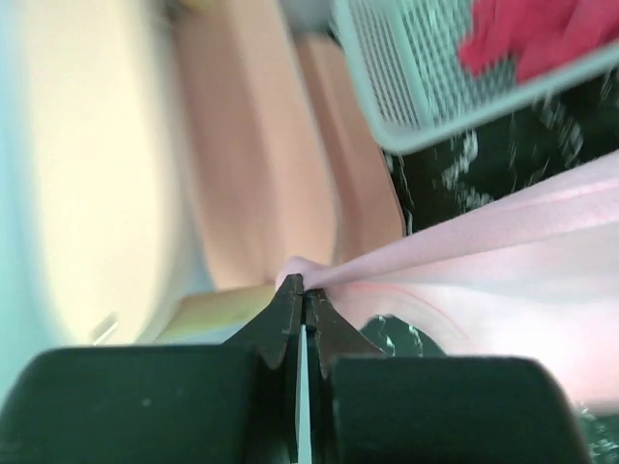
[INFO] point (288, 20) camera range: 53.5 cm
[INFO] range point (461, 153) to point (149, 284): 39.3 cm
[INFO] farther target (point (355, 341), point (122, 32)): point (122, 32)
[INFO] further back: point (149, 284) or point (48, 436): point (149, 284)
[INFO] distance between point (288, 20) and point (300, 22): 2.0 cm
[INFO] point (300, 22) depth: 54.7 cm
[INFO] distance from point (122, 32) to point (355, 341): 23.7 cm
